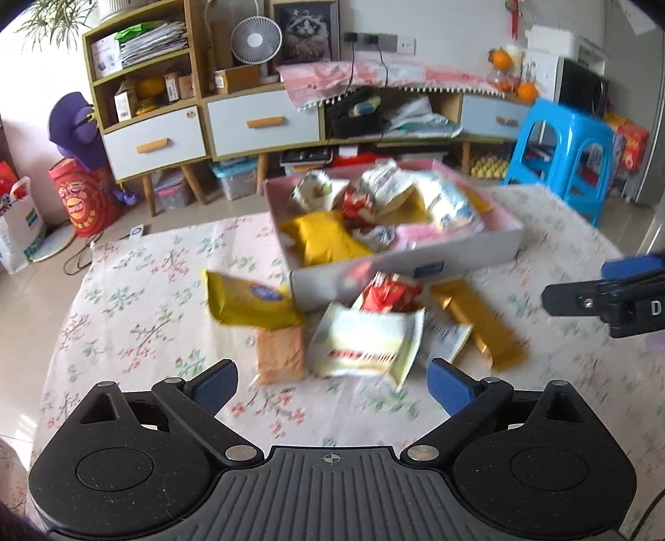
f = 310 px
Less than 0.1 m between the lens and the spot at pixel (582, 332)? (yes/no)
No
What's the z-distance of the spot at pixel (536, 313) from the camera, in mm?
About 258 mm
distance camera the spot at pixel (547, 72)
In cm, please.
About 88.5 cm
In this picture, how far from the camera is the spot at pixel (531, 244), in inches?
About 13.5 in
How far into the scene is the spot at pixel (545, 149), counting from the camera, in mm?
About 1138 mm
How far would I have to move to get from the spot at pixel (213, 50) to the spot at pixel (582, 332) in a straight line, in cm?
About 121.7 cm
